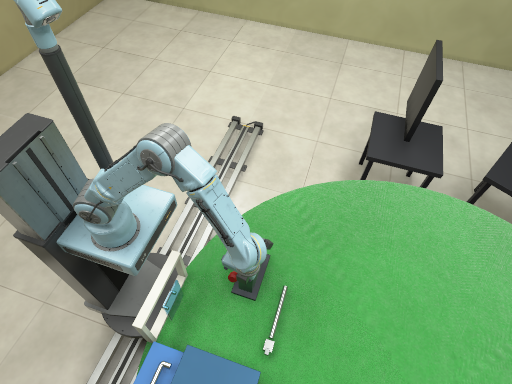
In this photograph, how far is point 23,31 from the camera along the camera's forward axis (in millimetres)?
3245

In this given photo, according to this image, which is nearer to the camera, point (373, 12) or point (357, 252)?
point (357, 252)

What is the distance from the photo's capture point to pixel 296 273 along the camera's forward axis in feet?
4.004

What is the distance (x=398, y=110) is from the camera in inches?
118.76

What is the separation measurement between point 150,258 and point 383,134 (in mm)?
1591

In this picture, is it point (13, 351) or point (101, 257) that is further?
point (13, 351)

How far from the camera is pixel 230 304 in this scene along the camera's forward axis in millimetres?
1146

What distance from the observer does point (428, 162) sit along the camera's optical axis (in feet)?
6.544

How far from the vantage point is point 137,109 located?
9.582 feet

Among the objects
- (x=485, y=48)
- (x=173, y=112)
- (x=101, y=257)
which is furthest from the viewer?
(x=485, y=48)

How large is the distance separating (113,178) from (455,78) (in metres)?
3.587

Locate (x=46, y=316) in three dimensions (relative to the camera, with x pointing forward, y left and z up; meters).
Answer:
(1.859, 1.161, -0.690)

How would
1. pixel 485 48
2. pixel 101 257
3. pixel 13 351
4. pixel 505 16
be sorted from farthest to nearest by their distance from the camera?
pixel 485 48 > pixel 505 16 > pixel 13 351 > pixel 101 257

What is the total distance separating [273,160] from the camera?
260.8 cm

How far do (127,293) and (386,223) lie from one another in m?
1.275

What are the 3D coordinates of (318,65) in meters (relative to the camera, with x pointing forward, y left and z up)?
(3.407, -0.635, 1.285)

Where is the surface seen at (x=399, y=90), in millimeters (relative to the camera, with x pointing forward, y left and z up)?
(3195, -1367, 967)

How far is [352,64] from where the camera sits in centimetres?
343.6

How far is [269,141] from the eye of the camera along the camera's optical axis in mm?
2732

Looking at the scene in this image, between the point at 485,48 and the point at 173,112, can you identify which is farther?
the point at 485,48

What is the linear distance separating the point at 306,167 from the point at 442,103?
1.564m

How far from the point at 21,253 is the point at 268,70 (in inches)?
100.94

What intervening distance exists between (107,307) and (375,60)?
332.8 cm
